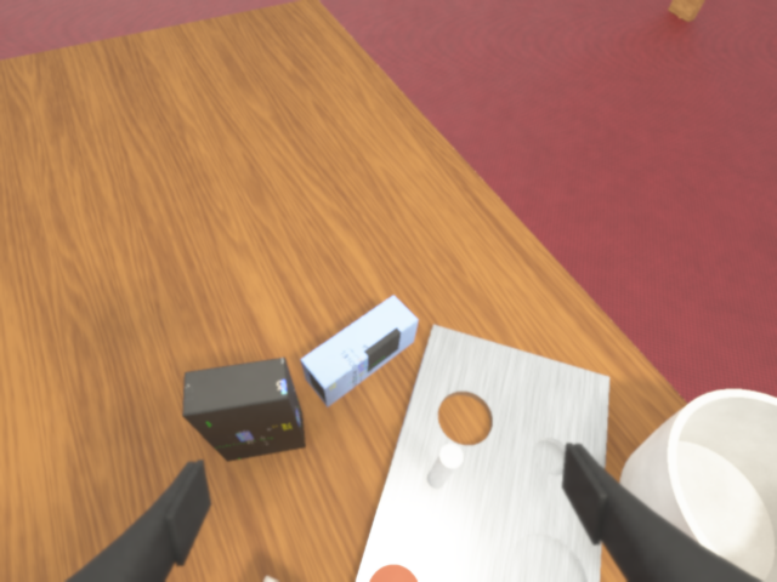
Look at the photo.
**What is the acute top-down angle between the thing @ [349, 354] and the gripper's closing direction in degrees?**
38

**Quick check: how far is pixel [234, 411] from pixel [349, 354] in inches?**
3.7

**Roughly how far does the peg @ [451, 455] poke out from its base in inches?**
2.3

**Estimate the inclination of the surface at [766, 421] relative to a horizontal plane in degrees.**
85

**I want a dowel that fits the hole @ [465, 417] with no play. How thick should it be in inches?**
1.5

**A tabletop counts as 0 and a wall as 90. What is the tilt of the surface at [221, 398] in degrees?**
0

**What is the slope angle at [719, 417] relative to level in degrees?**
84

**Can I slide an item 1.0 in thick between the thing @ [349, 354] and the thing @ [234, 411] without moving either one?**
no

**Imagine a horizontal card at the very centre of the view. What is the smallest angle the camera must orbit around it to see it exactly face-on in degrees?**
34

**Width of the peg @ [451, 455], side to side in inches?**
0.5

